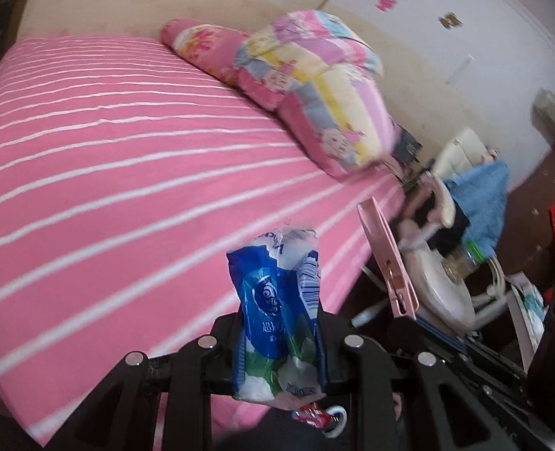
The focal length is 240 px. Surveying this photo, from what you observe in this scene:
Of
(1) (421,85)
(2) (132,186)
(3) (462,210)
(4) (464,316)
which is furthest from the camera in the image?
(1) (421,85)

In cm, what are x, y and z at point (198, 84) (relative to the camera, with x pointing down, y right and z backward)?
(-46.5, -25.8, -67.3)

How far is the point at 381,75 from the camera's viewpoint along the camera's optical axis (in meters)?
0.763

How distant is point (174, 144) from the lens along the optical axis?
41.3cm

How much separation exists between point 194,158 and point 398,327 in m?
0.415

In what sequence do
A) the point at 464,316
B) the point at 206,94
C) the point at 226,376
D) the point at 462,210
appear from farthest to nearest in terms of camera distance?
the point at 462,210
the point at 464,316
the point at 206,94
the point at 226,376

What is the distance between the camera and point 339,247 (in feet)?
1.637

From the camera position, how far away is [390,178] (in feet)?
3.810

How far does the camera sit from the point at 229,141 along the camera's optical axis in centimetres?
53.0

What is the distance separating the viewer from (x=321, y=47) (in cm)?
58.3

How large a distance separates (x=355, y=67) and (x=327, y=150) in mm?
320

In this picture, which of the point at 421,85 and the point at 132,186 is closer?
the point at 132,186

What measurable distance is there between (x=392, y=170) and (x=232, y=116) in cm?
103.5

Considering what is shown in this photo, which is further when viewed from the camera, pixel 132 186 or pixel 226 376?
pixel 132 186

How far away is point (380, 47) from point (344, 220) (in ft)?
5.580

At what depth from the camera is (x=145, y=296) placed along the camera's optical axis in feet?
0.722

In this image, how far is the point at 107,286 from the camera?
201mm

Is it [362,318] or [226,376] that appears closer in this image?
[226,376]

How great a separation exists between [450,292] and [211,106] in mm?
1079

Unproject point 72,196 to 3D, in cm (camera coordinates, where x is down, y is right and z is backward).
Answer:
(-4.1, -26.5, -23.1)

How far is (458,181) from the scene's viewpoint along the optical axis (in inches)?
36.23

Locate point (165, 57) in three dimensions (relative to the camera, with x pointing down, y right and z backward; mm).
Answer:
(-699, -462, -753)

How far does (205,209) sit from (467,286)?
1.355 m
